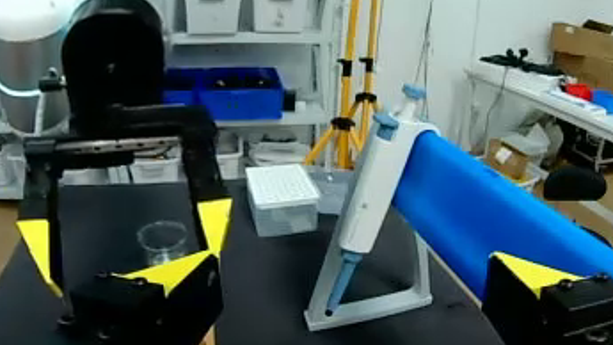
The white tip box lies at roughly 57.5 centimeters from the camera.
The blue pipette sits 29.0 centimeters from the camera.
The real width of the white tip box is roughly 11.0 centimeters.
